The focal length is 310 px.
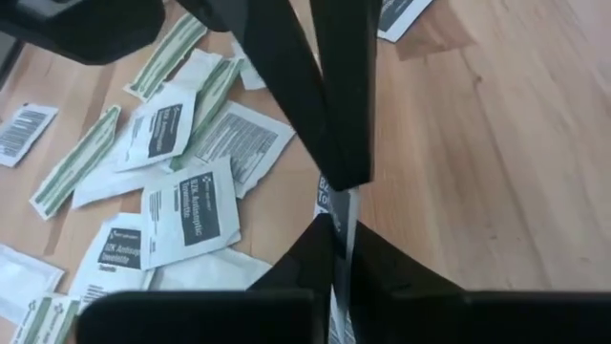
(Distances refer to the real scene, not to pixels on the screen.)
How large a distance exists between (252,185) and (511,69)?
143 millimetres

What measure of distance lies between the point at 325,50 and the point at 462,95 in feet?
0.36

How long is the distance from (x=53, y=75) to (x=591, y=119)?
0.39 meters

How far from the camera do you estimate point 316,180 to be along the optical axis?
156 millimetres

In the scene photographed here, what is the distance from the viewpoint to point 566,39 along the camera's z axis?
149 mm

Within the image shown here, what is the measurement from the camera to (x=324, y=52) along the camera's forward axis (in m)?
0.07

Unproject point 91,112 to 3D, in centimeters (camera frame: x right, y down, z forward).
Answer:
(-16.9, -4.6, 23.7)

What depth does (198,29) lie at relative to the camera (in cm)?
23.8

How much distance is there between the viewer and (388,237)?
13.4cm

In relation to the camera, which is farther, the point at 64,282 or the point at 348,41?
the point at 64,282

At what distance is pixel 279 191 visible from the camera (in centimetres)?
15.9

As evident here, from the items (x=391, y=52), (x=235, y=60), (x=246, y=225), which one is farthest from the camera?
(x=235, y=60)

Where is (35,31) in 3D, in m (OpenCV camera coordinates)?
(-0.093, -0.048, 0.104)

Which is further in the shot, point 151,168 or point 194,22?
point 194,22

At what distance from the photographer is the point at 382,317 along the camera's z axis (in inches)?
2.45

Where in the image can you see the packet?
(336,206)

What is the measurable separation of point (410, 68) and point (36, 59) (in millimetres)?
351

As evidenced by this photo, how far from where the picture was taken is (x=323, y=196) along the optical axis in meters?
0.15
